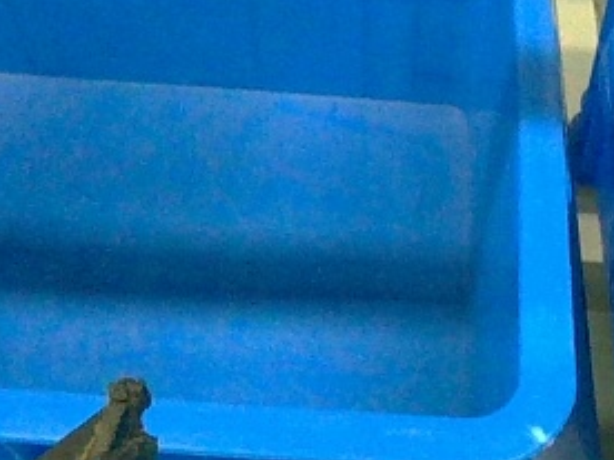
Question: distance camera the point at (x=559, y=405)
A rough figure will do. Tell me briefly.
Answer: Roughly 222 mm.

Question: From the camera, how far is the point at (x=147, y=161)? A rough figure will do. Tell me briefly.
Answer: Close to 520 mm.

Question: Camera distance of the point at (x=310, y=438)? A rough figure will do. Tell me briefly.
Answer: It's roughly 221 mm from the lens.

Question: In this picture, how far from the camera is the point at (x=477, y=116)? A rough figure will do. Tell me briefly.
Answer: The depth is 513 mm.

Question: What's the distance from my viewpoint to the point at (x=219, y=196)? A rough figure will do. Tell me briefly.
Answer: It's 501 mm away.

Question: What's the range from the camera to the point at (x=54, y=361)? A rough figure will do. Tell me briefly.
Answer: It's 443 mm away.

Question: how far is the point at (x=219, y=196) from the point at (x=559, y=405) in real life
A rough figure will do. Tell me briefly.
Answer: I'd say 307 mm.

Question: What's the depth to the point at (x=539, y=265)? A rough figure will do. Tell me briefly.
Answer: Somewhere near 254 mm.

